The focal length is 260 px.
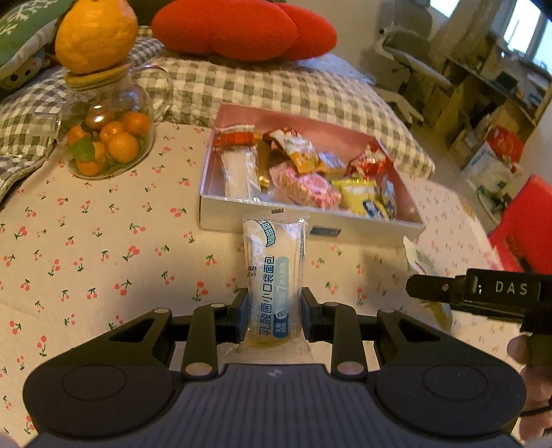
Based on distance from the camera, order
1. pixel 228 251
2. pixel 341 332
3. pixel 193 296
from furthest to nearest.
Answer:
pixel 228 251, pixel 193 296, pixel 341 332

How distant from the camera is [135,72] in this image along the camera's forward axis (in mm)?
310

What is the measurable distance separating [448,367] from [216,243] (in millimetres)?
223

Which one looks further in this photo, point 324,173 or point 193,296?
point 324,173

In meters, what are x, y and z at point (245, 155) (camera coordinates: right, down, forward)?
(-0.033, -0.091, 0.289)

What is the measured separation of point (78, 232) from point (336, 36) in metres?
0.530

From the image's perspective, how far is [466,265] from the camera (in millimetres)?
323

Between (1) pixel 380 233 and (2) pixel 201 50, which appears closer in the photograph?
(1) pixel 380 233

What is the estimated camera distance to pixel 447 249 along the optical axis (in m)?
0.331

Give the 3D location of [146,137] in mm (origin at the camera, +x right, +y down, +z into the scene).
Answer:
(-163, -124, 285)

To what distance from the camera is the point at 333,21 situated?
1.517m

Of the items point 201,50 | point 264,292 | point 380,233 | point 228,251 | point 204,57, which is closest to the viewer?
point 264,292

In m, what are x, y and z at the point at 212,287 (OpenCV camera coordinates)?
(-0.054, 0.047, 0.218)

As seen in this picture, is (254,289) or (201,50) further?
(201,50)

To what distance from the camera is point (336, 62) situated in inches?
23.38

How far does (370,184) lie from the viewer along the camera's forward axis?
0.322 meters

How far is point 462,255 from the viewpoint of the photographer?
33.5cm

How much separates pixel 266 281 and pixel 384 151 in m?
0.323

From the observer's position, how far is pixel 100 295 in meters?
0.182

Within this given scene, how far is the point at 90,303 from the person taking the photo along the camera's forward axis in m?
0.175

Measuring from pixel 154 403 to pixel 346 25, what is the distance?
238.6 centimetres

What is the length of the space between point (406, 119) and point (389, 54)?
19.99 inches

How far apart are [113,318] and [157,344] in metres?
0.147
